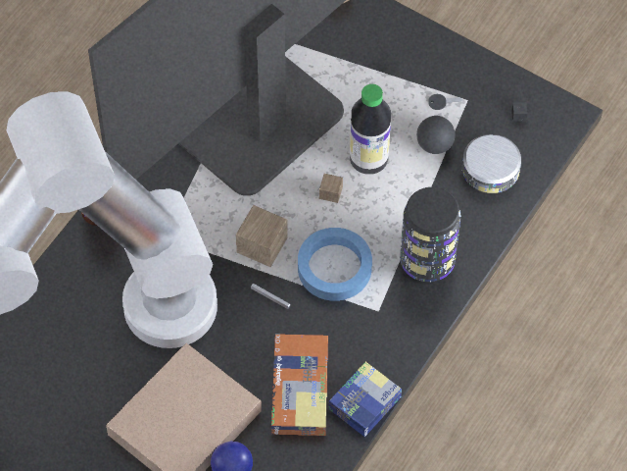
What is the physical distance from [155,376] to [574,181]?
1344mm

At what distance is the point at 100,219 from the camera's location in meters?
2.693

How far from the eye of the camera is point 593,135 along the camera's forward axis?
4098mm

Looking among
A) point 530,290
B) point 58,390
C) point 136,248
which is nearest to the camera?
point 136,248

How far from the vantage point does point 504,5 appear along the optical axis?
4249mm

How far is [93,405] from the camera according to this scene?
2.963 meters

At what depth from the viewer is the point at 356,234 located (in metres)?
3.071

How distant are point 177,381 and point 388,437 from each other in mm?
914

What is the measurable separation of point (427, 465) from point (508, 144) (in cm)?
82.7

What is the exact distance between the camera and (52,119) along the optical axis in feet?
8.402

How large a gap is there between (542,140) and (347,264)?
359 millimetres

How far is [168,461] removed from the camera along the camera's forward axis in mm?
2884

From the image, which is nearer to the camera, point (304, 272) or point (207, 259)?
point (207, 259)

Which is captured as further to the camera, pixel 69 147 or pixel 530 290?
pixel 530 290

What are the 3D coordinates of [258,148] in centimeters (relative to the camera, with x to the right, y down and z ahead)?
(-8.2, -12.8, 315.9)

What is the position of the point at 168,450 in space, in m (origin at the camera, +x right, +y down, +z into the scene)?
(-0.195, 0.291, 2.892)

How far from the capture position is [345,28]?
327.8 cm

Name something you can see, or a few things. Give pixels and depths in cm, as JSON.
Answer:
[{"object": "block", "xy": [262, 235], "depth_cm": 303.4}]
